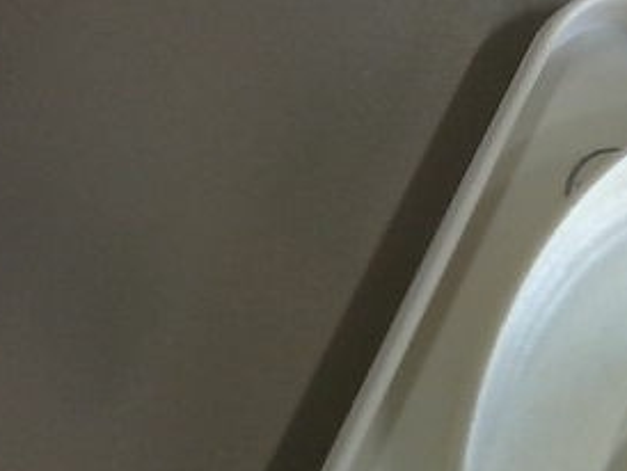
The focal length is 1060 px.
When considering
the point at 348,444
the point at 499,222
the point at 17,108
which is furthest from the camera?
the point at 499,222

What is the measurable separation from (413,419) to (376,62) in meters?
0.074

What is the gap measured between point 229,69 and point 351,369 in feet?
0.210

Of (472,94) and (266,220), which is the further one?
(472,94)

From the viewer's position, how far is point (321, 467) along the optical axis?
213 millimetres

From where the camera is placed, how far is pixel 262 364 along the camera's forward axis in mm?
207

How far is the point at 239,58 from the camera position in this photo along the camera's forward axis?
0.207 meters

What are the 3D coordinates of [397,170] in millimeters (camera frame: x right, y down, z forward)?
(17, -14, 221)

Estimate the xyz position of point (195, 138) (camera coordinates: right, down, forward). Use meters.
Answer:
(-0.022, -0.018, 0.203)

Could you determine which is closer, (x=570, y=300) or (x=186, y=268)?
(x=186, y=268)

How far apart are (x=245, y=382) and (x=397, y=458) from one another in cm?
3.7

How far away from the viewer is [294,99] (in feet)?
0.692

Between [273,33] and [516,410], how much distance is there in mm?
95

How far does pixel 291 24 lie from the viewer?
0.211 meters

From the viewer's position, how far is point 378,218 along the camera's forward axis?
219 millimetres

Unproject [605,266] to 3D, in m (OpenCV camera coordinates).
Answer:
(0.068, 0.007, 0.243)

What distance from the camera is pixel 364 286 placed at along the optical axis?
21.7 centimetres

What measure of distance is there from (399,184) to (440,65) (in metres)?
0.028

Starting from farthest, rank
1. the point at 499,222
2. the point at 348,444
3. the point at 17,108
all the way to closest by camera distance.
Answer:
the point at 499,222 → the point at 348,444 → the point at 17,108

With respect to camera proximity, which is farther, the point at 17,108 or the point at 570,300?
the point at 570,300

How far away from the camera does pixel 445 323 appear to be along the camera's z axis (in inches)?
8.85

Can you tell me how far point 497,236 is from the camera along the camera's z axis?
0.761ft

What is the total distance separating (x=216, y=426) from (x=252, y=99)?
0.062 metres
